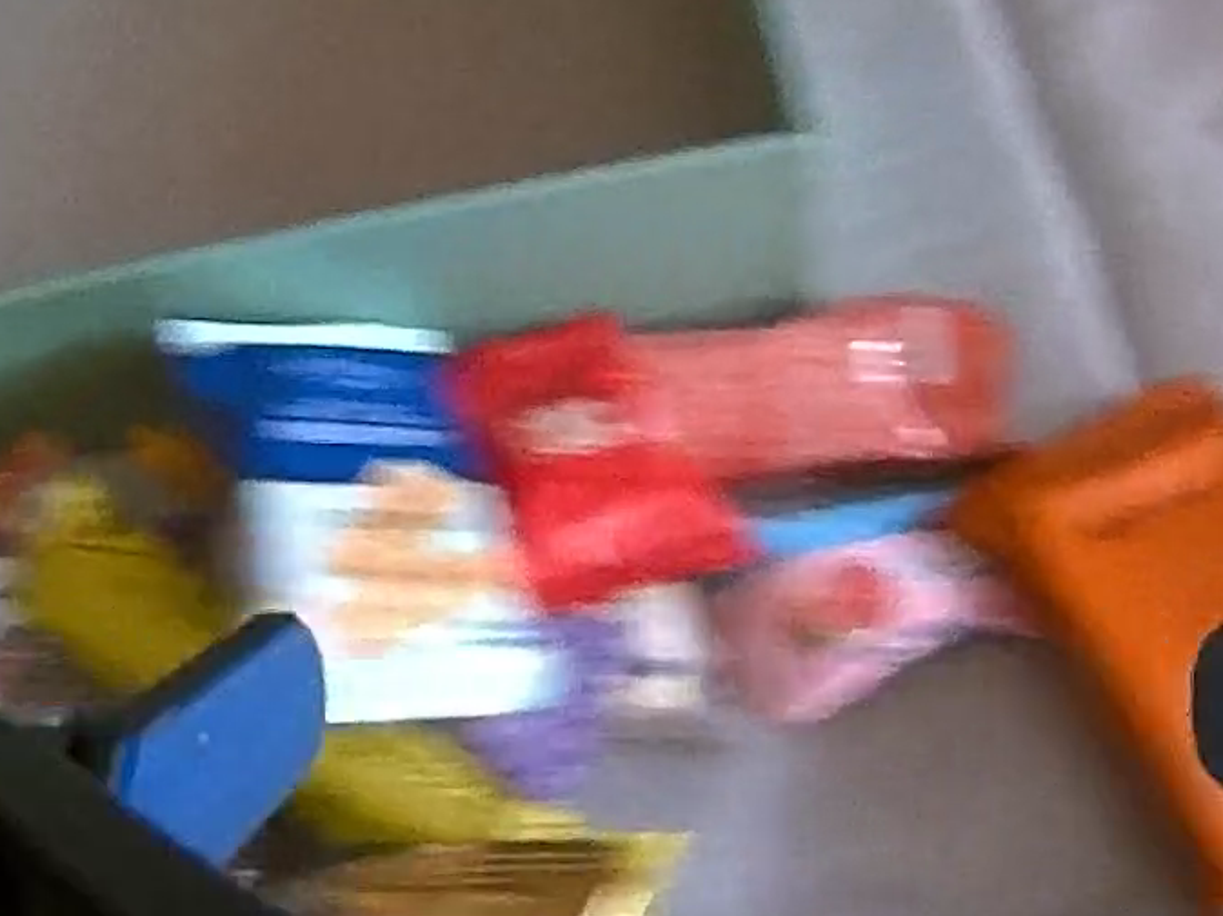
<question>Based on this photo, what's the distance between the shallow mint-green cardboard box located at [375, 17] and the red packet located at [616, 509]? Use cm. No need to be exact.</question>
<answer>20</answer>
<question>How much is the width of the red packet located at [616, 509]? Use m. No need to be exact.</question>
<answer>0.03</answer>
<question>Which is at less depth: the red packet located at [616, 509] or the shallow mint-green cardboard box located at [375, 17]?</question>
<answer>red packet</answer>
